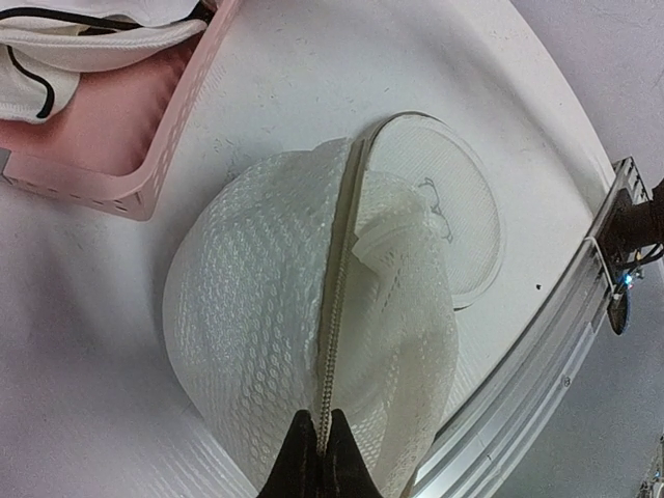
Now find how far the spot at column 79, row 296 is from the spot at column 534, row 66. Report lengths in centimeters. Approx. 60.0 cm.
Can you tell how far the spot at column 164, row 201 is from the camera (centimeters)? Approx. 19.9 cm.
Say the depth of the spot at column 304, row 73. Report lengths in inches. Approx. 10.1 in.
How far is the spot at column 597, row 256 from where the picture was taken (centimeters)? Approx. 35.6 cm.
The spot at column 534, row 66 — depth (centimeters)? Approx. 42.0 cm.
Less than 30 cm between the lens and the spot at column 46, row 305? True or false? True.
